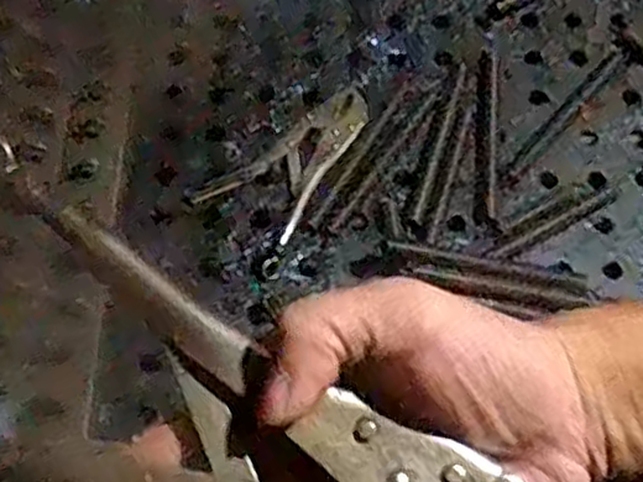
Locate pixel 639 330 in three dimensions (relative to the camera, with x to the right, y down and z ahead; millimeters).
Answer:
(106, 30, 279)

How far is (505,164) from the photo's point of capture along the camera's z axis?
2.905ft

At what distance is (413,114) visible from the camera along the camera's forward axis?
2.932 ft

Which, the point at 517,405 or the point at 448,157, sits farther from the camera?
the point at 448,157

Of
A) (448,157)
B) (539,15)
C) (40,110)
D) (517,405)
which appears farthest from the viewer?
(539,15)

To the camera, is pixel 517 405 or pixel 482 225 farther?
pixel 482 225

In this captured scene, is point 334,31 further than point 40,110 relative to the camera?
Yes

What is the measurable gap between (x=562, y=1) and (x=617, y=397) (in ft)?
2.605

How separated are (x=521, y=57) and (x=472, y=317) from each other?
743 millimetres

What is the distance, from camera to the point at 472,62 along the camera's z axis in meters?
0.921

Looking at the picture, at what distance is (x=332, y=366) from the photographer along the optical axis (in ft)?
0.814

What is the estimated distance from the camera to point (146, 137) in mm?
846

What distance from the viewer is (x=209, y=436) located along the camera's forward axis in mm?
261

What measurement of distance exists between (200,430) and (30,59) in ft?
2.104

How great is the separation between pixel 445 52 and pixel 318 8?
0.155 m

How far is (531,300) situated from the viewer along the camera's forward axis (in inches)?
31.54

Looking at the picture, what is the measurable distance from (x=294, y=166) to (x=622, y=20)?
1.399 ft

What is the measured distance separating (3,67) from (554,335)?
670 millimetres

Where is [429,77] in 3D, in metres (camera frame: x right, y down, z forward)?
(0.119, -0.181, 0.912)

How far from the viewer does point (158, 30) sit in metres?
0.901

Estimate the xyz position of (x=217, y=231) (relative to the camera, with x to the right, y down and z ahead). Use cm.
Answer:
(-10.5, -0.9, 82.1)

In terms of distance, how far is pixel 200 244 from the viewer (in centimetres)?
81.2

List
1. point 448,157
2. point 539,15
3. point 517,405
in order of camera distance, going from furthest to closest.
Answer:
point 539,15 → point 448,157 → point 517,405
